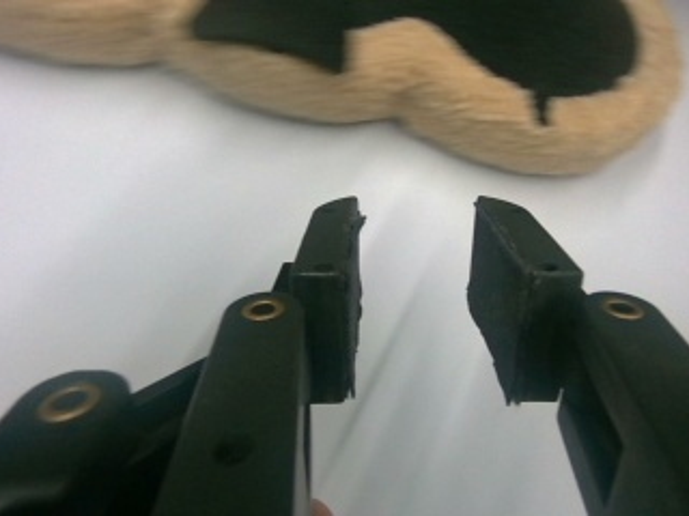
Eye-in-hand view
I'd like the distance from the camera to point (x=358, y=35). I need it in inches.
approximately 6.2 inches
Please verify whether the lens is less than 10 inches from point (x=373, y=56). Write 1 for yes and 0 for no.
1
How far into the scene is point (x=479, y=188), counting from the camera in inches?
approximately 6.8 inches
